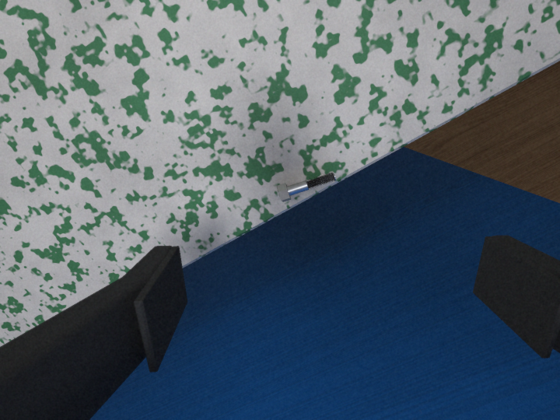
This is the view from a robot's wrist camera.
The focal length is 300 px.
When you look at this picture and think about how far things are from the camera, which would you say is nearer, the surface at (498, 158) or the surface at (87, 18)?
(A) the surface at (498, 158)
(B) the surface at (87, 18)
(B)
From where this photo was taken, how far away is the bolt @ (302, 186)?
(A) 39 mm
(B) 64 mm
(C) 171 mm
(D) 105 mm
(C)
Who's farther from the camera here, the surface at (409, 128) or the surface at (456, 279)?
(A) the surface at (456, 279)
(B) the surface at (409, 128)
(A)
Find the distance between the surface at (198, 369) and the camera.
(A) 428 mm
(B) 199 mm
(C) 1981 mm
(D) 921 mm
(A)
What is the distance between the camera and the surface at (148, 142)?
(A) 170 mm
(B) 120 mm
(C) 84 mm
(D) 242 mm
(A)
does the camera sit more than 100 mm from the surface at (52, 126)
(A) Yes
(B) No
(A)
